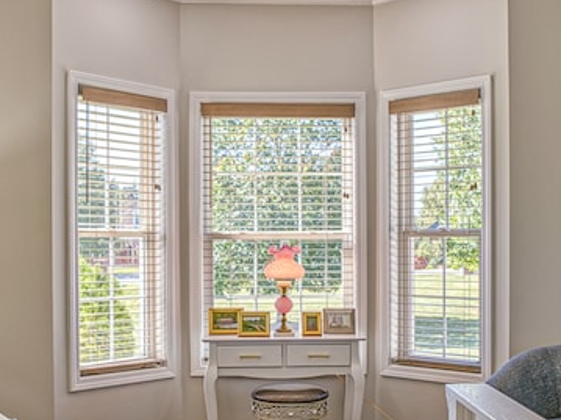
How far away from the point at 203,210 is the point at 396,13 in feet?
5.21

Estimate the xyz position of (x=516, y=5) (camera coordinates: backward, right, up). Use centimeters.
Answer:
(-377, 122, 105)

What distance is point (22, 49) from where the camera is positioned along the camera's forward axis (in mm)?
3646

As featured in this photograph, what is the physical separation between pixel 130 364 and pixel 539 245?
2.26 meters

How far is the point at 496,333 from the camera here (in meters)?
3.74

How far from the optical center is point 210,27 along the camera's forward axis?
4231 mm

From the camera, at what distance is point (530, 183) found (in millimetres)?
3708

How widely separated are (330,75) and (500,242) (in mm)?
1378

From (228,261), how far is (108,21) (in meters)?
1.47

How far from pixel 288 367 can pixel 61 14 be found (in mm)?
2177

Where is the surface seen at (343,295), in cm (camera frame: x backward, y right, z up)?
(-419, 37, -51)

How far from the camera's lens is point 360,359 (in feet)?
12.7

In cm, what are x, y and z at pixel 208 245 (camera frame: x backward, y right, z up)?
(-416, -42, -21)

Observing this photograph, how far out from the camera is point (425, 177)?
160 inches

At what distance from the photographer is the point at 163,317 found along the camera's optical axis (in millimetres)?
4024

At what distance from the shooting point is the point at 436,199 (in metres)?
4.01

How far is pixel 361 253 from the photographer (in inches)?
164

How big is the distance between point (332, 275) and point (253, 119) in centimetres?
102
